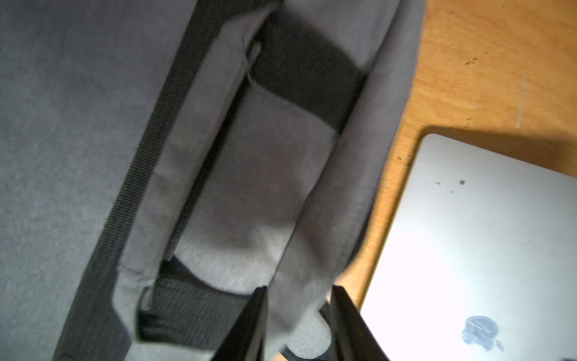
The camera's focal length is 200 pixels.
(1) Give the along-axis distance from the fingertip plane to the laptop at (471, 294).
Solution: 3.4 inches ahead.
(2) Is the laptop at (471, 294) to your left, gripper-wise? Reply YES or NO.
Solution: NO
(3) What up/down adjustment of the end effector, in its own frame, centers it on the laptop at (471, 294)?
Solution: Move the gripper 4.8 inches down.
